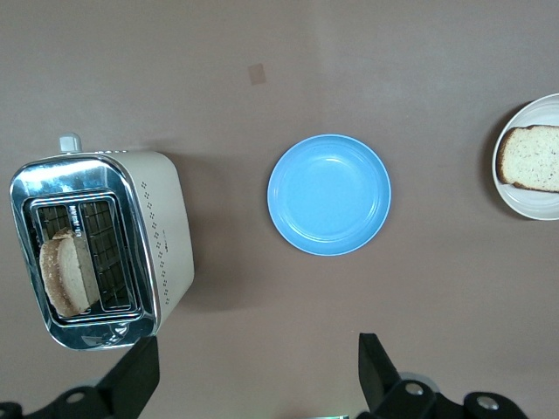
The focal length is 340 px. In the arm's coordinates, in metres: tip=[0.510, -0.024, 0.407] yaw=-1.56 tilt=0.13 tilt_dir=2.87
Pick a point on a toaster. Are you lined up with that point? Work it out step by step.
Toaster: at (166, 235)
Where the gripper would land: (284, 198)
Error right in the image ~ -0.161 m
Error up in the image ~ -0.029 m
Image right, in the arm's axes = (cos(yaw), sin(yaw)) = (cos(-1.56), sin(-1.56)) = (0.011, -1.000)
Image up, in the arm's axes = (-sin(yaw), cos(yaw)) = (1.000, 0.011)
Move = error right * image right + error up * image up = -0.161 * (0.011, -1.000) + (-0.029) * (1.000, 0.011) = (-0.031, 0.161) m
Goal = tip + move = (0.510, -0.024) + (-0.031, 0.161) = (0.479, 0.137) m
Distance to move = sqrt((-0.031)**2 + 0.161**2) = 0.164 m
Lined up (within 0.02 m)? 0.164 >= 0.02, so no
